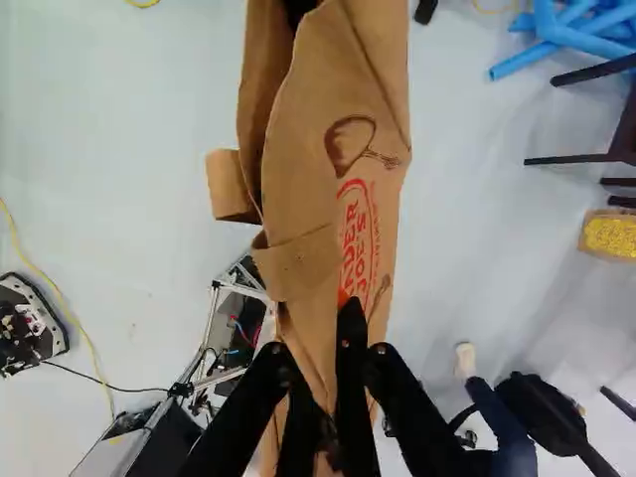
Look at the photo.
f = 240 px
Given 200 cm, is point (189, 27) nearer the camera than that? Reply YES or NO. YES.
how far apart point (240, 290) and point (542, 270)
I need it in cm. 153.9 cm.
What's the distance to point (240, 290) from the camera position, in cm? 68.4 cm.
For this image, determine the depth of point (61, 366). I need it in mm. 1506 mm.
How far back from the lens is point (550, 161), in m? 1.001 m.
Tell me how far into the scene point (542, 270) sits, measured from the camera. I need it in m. 1.283 m.
